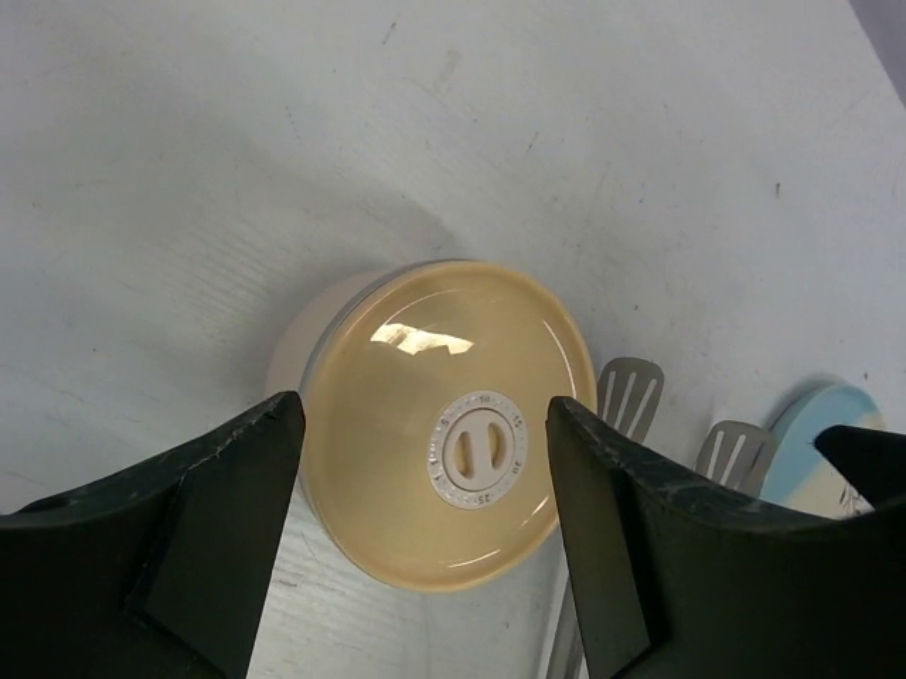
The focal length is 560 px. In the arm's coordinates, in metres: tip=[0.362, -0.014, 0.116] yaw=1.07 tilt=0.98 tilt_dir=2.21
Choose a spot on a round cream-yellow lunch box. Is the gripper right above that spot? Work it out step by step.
Round cream-yellow lunch box: pixel (395, 381)
Where the gripper would land: (374, 395)
Error right in the image ≈ 0.007 m
Error up in the image ≈ 0.004 m
Image right, in the arm's axes = (cos(yaw), sin(yaw)) = (cos(1.07), sin(1.07)) = (0.480, 0.877)
Image up, in the arm's axes = (-sin(yaw), cos(yaw)) = (-0.877, 0.480)
Move = error right × image right + error up × image up = 0.007 × (0.480, 0.877) + 0.004 × (-0.877, 0.480) = (0.000, 0.008) m
New position = tip + move = (0.362, -0.014) + (0.000, 0.008) = (0.362, -0.006) m
Distance to move = √(0.000² + 0.008²) = 0.008 m
Lined up (within 0.02 m)? 0.008 < 0.02, so yes
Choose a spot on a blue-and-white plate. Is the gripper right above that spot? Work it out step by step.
Blue-and-white plate: pixel (799, 456)
Where the gripper would land: (374, 395)
Error right in the image ≈ 0.372 m
Error up in the image ≈ -0.076 m
Image right, in the arm's axes = (cos(yaw), sin(yaw)) = (cos(1.07), sin(1.07)) = (0.480, 0.877)
Image up, in the arm's axes = (-sin(yaw), cos(yaw)) = (-0.877, 0.480)
Move = error right × image right + error up × image up = 0.372 × (0.480, 0.877) + (-0.076) × (-0.877, 0.480) = (0.245, 0.290) m
New position = tip + move = (0.362, -0.014) + (0.245, 0.290) = (0.607, 0.276) m
Distance to move = √(0.245² + 0.290²) = 0.380 m
Lined up (within 0.02 m)? 0.380 ≥ 0.02, so no
